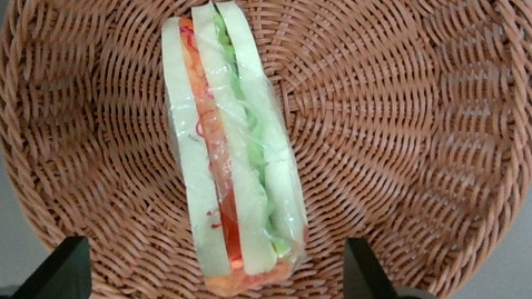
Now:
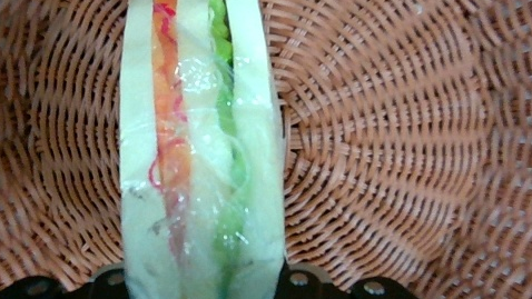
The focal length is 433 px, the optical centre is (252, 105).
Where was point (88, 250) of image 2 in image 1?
[152, 210]
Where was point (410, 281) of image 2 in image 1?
[397, 201]
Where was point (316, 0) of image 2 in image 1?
[292, 0]
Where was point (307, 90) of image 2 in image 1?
[295, 66]
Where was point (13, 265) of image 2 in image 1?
[102, 224]
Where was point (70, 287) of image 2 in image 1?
[143, 239]
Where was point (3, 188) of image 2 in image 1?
[86, 170]
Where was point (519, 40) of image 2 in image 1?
[443, 6]
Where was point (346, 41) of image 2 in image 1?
[318, 26]
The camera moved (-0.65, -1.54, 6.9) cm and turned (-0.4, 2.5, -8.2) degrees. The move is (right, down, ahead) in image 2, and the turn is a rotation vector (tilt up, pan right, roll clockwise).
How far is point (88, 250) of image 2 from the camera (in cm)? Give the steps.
Match in image 1: (152, 210)
Lens distortion: small
With the camera's turn undone = (152, 210) rotated by (0.4, -2.5, 8.2) degrees = (118, 191)
Parallax in y = 191 - 250 = -59 px
Pixels from centre = 191 - 105 = 86 px
Depth = (focal length * move down - pixels from centre * move ahead) / parallax = (433 * (-1.54) - 86 * 6.9) / (-59) = (-666.82 - 593.4) / (-59) = -1260.22 / (-59) = 21.4 cm
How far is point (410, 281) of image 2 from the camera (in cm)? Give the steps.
Match in image 1: (397, 201)
Lens distortion: small
With the camera's turn undone = (397, 201) rotated by (0.4, -2.5, 8.2) degrees = (361, 215)
Parallax in y = 215 - 281 = -66 px
Pixels from centre = 215 - 105 = 110 px
Depth = (focal length * move down - pixels from centre * move ahead) / parallax = (433 * (-1.54) - 110 * 6.9) / (-66) = (-666.82 - 759) / (-66) = -1425.82 / (-66) = 21.6 cm
